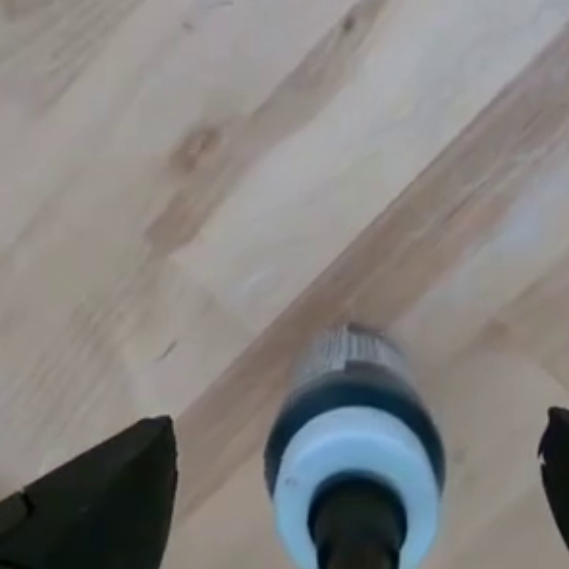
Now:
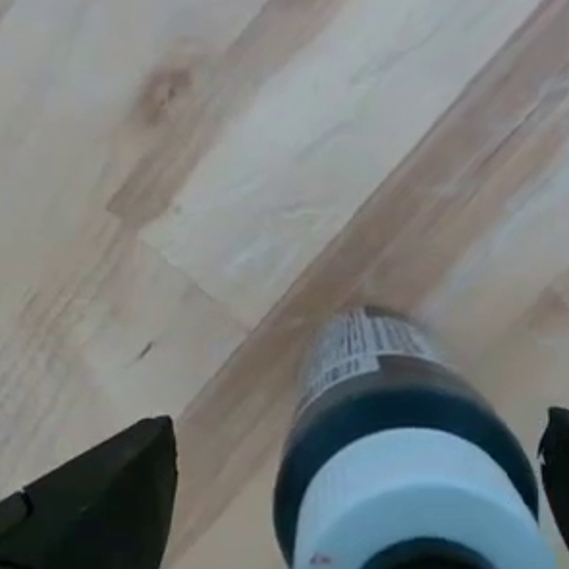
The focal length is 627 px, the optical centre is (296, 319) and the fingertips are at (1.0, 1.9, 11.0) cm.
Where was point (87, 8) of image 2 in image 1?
[141, 78]
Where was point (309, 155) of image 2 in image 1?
[311, 201]
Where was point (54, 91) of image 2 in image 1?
[110, 141]
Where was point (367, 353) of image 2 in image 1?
[339, 360]
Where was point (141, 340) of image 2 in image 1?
[167, 340]
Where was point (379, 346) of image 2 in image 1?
[349, 354]
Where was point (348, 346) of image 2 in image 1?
[327, 354]
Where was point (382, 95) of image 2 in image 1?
[371, 158]
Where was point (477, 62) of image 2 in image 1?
[446, 137]
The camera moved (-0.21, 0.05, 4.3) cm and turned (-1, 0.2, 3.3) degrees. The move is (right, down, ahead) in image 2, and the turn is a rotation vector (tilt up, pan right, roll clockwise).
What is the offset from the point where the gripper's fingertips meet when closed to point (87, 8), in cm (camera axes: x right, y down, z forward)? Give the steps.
Match in image 1: (141, 78)
Lens distortion: small
Without the rotation = (141, 78) rotated by (1, -0.2, -3.3) degrees = (124, 75)
Parallax in y = 75 - 8 = 67 px
Pixels from centre = 75 - 319 = -244 px
Depth = (focal length * move down - pixels from centre * move ahead) / parallax = (627 * 0.05 - (-244) * 4.3) / 67 = (31.35 - (-1049.2)) / 67 = 1080.55 / 67 = 16.1 cm
Right of the camera = (x - centre x) * depth / focal length = (87 - 296) * 16.1 / 627 = -5.4 cm
Down from the camera = (y - centre y) * depth / focal length = (8 - 319) * 16.1 / 627 = -8.0 cm
Offset = (right, down, depth) - fingertips = (-5.4, -8.0, 16.1) - (1.0, 1.9, 11.0) = (-6.4, -9.9, 5.1) cm
Would closing now pinch that exact spot? no
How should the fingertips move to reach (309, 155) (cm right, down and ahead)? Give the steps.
Match in image 1: (311, 201)
Lens distortion: small
Without the rotation = (311, 201) rotated by (1, -0.2, -3.3) degrees = (302, 189)
Parallax in y = 189 - 155 = 34 px
Pixels from centre = 189 - 319 = -130 px
Depth = (focal length * move down - pixels from centre * move ahead) / parallax = (627 * 0.05 - (-130) * 4.3) / 34 = (31.35 - (-559)) / 34 = 590.35 / 34 = 17.4 cm
Right of the camera = (x - centre x) * depth / focal length = (309 - 296) * 17.4 / 627 = 0.4 cm
Down from the camera = (y - centre y) * depth / focal length = (155 - 319) * 17.4 / 627 = -4.6 cm
Offset = (right, down, depth) - fingertips = (0.4, -4.6, 17.4) - (1.0, 1.9, 11.0) = (-0.6, -6.5, 6.4) cm
Would closing now pinch that exact spot? no
